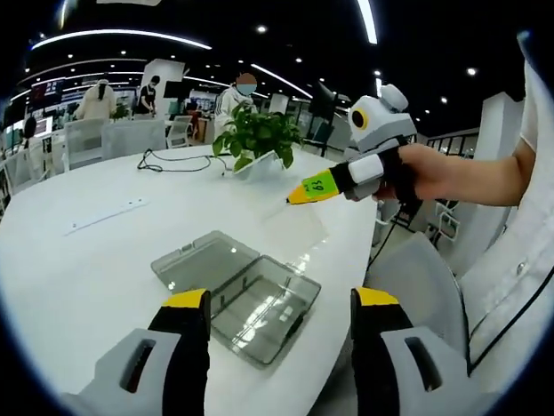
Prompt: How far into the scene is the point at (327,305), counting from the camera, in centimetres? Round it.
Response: about 29cm

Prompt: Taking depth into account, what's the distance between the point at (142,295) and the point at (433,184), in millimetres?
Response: about 432mm

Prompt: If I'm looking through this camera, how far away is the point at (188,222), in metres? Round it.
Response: about 0.41m

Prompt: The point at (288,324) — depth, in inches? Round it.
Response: about 10in

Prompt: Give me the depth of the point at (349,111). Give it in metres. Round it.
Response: about 0.21m

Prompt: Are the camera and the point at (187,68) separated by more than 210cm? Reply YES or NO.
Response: YES

